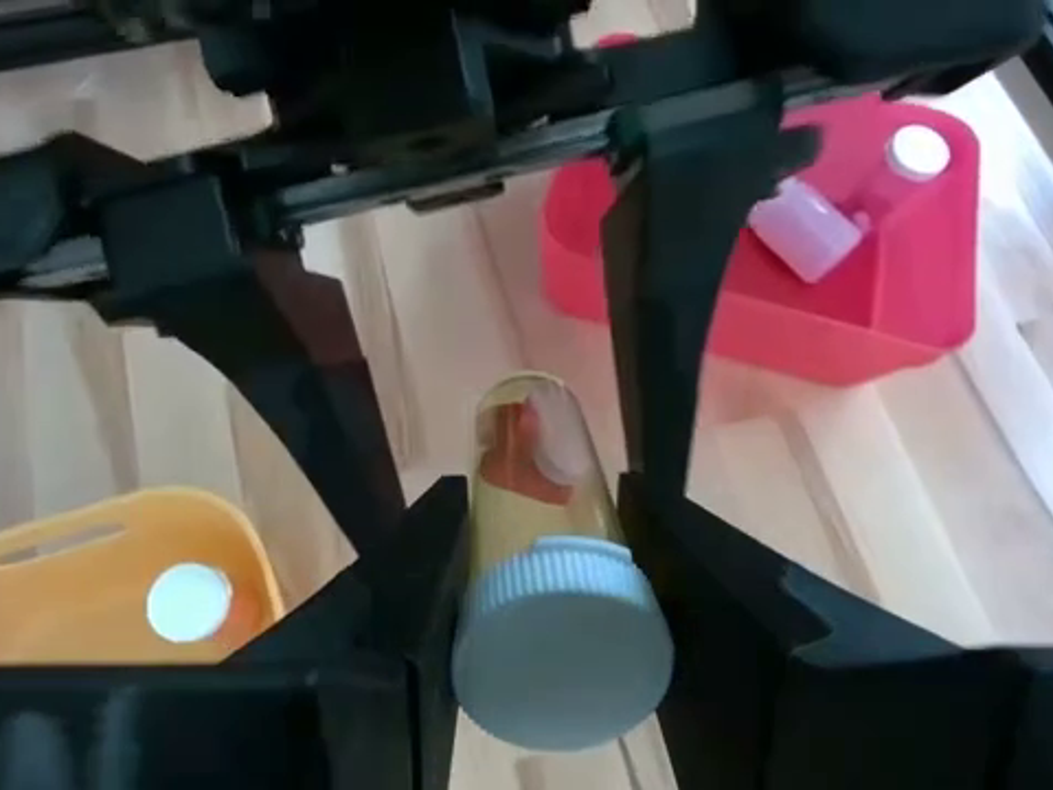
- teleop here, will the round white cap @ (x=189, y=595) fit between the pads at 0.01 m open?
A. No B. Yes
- A. No
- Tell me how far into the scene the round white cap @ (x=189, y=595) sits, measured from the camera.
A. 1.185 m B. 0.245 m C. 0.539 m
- B. 0.245 m
